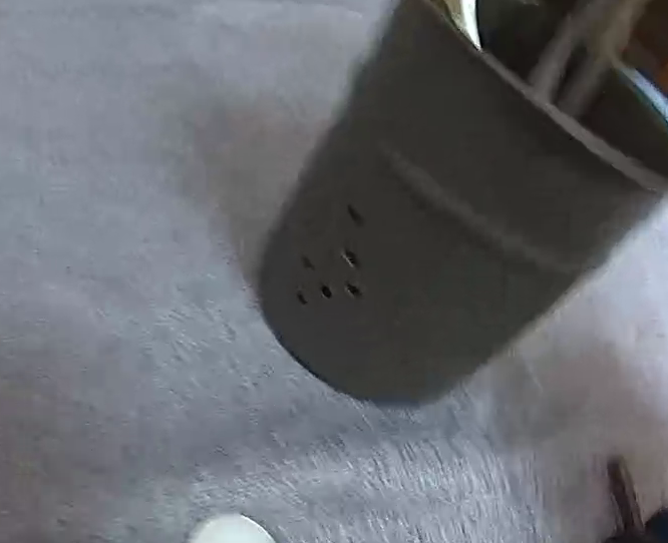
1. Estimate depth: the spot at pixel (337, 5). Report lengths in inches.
14.0
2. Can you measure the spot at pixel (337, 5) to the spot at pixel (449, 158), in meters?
0.268
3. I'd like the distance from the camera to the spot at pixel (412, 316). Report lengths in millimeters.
155
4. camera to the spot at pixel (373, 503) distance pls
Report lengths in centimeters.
16.0
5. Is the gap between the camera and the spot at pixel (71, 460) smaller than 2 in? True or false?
false
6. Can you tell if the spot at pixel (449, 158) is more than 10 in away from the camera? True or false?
false
